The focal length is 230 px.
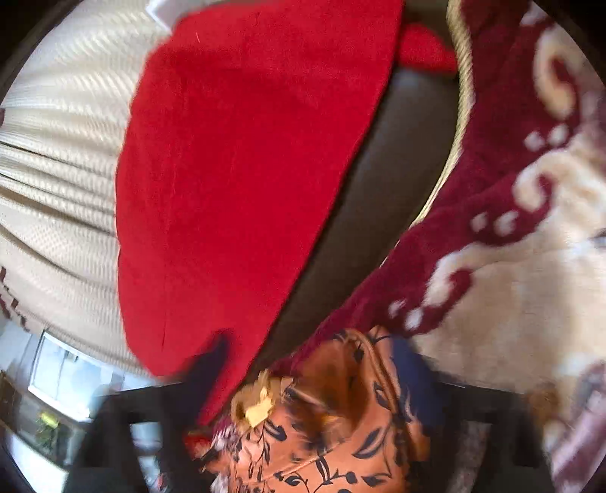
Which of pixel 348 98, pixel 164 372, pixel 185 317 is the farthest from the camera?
pixel 164 372

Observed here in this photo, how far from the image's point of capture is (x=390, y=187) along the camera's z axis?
0.234 meters

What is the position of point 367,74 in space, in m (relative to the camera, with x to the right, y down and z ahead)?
(0.066, -0.207, 0.181)

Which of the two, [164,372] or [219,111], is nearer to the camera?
[219,111]

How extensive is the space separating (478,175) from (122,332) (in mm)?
1504

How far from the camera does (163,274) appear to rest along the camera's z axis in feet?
1.484

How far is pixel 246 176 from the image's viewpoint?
0.935 ft

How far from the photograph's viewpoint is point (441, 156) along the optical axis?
19.6 cm

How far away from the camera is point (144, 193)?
0.372 metres

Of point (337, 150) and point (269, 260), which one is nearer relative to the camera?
point (337, 150)

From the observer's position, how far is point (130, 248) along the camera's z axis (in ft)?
1.579

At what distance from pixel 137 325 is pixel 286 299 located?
68.4 cm

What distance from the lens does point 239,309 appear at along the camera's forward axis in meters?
0.391

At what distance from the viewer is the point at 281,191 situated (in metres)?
0.275

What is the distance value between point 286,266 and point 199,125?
250 millimetres

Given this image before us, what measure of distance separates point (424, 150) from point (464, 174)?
5.6 cm

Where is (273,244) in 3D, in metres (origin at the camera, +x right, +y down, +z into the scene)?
(-0.044, -0.030, 0.310)

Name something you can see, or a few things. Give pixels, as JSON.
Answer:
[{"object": "floral blanket", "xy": [530, 284]}, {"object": "yellow tag", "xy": [260, 408]}]
